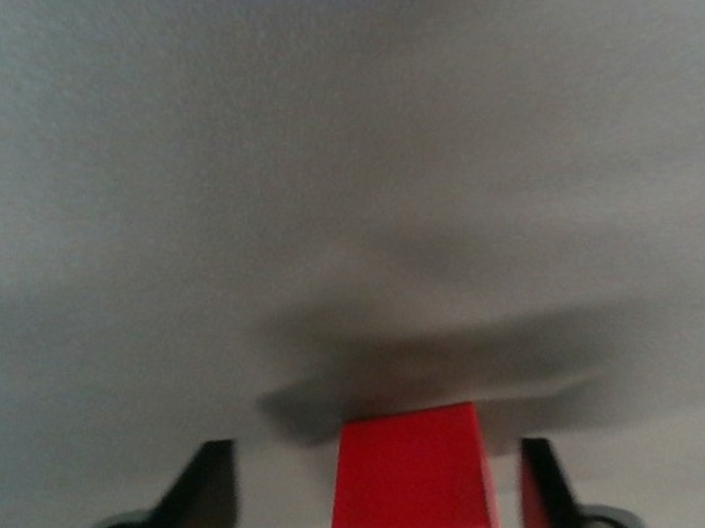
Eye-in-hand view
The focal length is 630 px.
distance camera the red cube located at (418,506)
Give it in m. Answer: approx. 0.145 m
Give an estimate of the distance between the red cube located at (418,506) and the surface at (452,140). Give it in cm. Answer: approx. 8.3 cm
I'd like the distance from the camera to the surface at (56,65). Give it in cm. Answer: approx. 11.5 cm
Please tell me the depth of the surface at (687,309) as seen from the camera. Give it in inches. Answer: approx. 5.3 in
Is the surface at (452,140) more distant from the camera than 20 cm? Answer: no
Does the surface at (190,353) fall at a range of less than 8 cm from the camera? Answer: no
